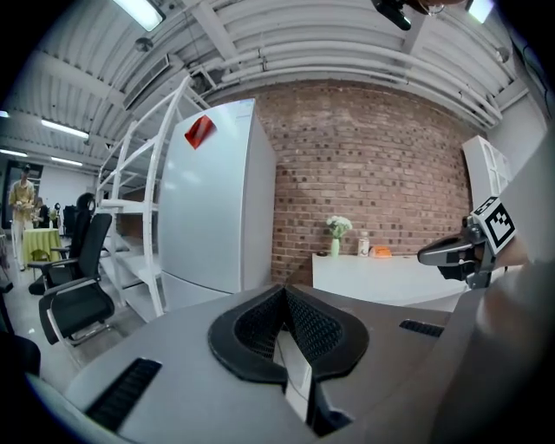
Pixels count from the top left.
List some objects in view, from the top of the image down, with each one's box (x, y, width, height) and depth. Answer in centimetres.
white refrigerator: [158, 99, 118, 212], 46.8 cm
orange object: [185, 115, 31, 35], 47.3 cm
white flower bouquet: [326, 216, 27, 23], 83.8 cm
glass jar: [357, 232, 13, 26], 81.4 cm
green vase: [330, 238, 10, 20], 84.8 cm
orange object: [369, 245, 23, 13], 79.1 cm

